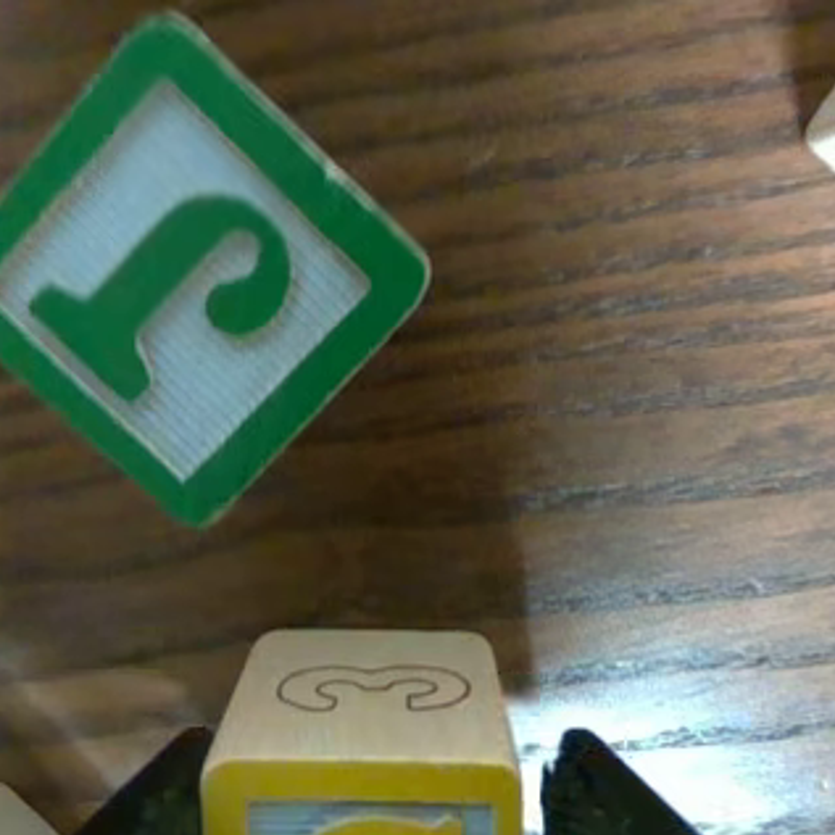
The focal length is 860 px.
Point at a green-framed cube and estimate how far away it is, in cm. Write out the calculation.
Position in the image: (183, 264)
Edges: (44, 142), (323, 406)
Size in the image = sqrt((323 - 44)**2 + (406 - 142)**2) = 384 px
Real size ~ 3.0 cm
Depth = focal length * real size / size in the image = 860 * 3.0 / 384 = 6.7 cm
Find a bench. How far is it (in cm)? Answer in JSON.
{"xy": [794, 528], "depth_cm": 10.2}
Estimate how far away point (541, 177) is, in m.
0.094
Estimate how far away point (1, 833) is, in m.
0.105
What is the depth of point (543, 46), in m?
0.092
